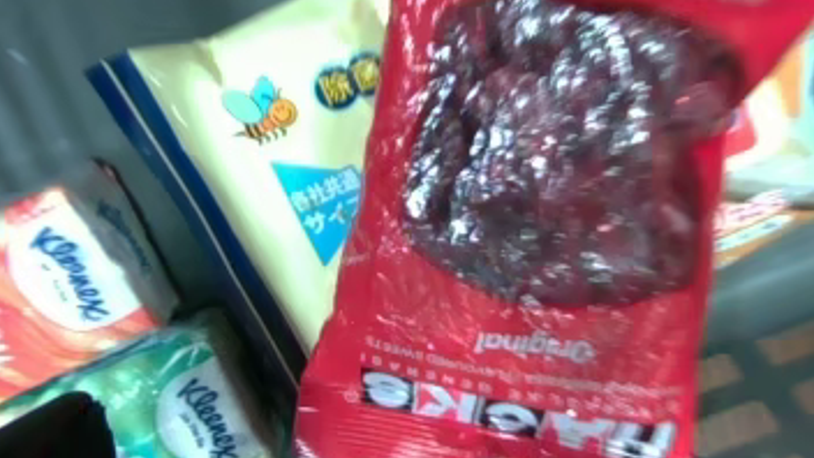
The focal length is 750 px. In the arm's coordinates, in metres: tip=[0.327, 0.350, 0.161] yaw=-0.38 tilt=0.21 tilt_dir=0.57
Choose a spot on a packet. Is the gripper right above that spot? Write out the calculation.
Packet: pixel (498, 387)
Spot straight below the gripper: (436, 193)
Offset right in the image ≈ 0.015 m
Offset up in the image ≈ -0.053 m
Image right, in the arm's axes = (cos(yaw), sin(yaw)) = (cos(-0.38), sin(-0.38)) = (0.929, -0.371)
Image up, in the arm's axes = (-sin(yaw), cos(yaw)) = (0.371, 0.929)
Move = offset right × image right + offset up × image up = 0.015 × (0.929, -0.371) + (-0.053) × (0.371, 0.929) = (-0.006, -0.055) m
Goal = tip + move = (0.327, 0.350) + (-0.006, -0.055) = (0.321, 0.295) m
Length of the move = √((-0.006)² + (-0.055)²) = 0.055 m
Lined up (within 0.02 m)? 0.055 ≥ 0.02, so no
